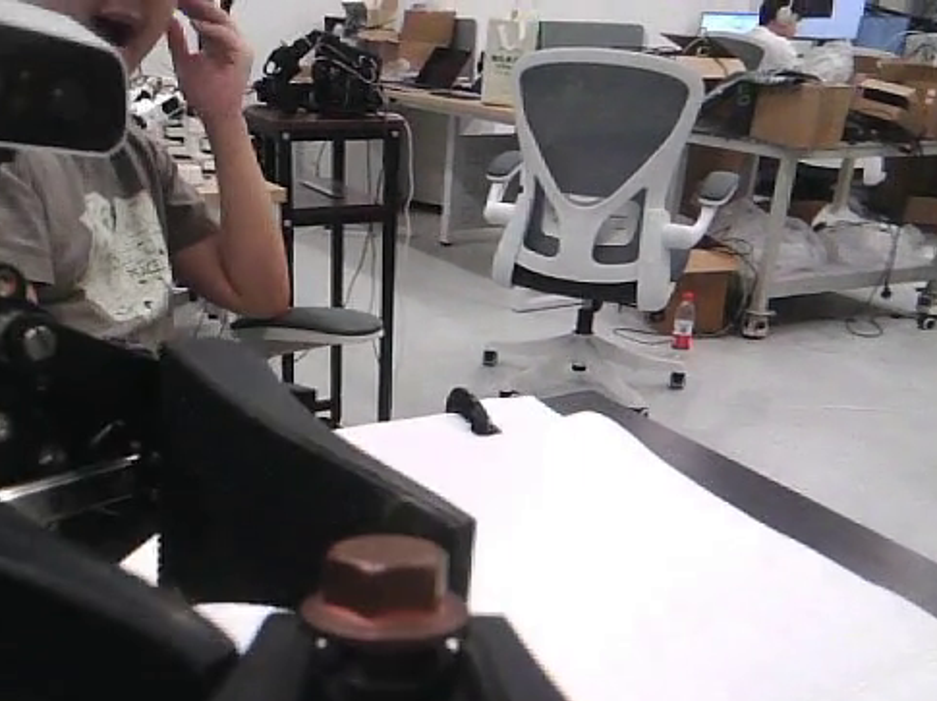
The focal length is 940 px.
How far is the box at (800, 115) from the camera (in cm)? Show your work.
True size ~ 30.1 cm
Opposite edges: (755, 113), (847, 118)
Apparent size = sqrt((847 - 755)**2 + (118 - 113)**2) = 92 px
Depth = focal length * true size / apparent size = 940 * 30.1 / 92 = 307.5 cm
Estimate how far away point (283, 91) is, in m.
1.91
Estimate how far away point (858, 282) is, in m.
3.40
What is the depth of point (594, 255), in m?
2.41
